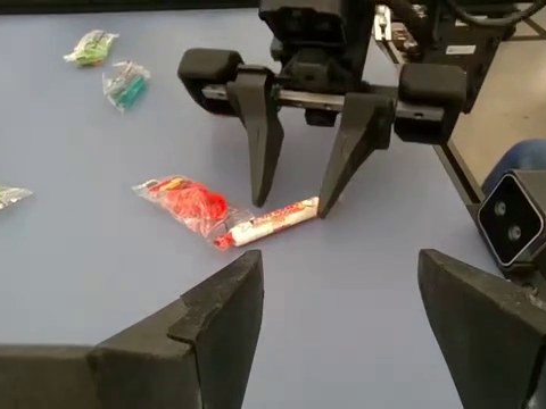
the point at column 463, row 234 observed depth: 23 centimetres
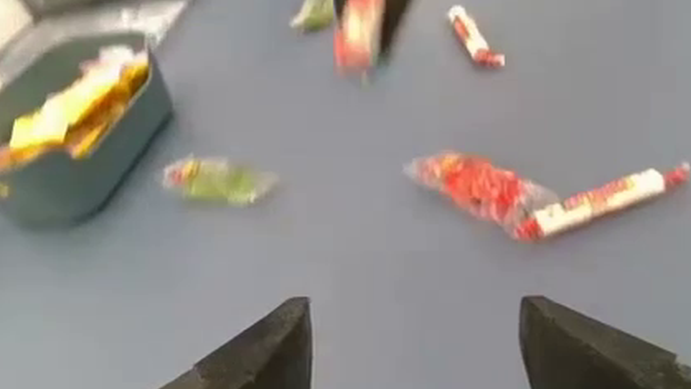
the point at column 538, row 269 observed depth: 24 centimetres
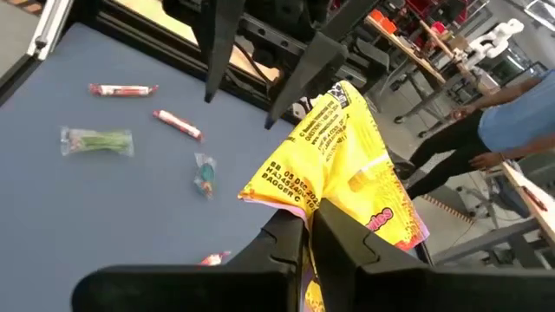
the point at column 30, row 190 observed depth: 27 centimetres
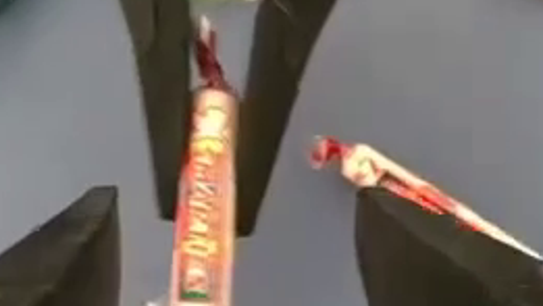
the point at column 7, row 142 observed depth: 25 centimetres
